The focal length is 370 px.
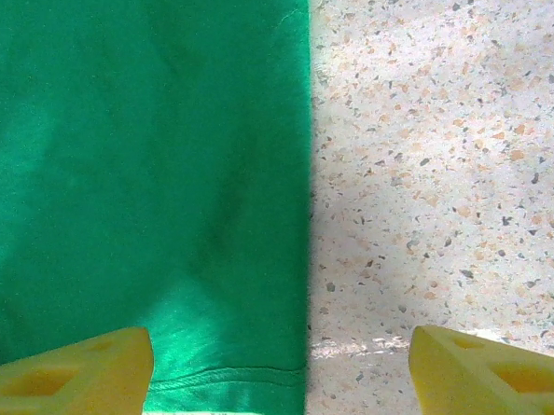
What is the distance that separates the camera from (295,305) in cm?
14.8

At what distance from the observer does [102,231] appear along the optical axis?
16.3 centimetres

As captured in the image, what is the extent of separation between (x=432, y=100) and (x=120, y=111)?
12.5cm

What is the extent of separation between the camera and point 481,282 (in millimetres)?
132

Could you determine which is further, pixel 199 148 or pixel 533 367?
pixel 199 148

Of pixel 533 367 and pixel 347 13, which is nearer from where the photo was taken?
pixel 533 367

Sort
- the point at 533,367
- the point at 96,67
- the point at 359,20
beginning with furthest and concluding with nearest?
the point at 96,67
the point at 359,20
the point at 533,367

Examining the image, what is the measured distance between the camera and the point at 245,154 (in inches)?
5.76

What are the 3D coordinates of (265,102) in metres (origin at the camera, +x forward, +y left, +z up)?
(0.143, 0.005, 0.041)

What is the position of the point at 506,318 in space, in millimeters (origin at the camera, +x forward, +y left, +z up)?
(131, -83, -40)

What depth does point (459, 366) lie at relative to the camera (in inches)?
2.75

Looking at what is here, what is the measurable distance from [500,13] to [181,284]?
157 mm

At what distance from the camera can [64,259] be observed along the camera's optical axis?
0.558ft

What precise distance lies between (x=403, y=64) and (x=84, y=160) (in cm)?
13.8

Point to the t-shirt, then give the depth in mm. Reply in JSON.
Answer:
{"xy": [115, 169], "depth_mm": 158}

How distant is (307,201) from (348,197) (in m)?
0.016

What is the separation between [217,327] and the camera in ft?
0.512

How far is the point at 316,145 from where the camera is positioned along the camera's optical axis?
14.1 centimetres
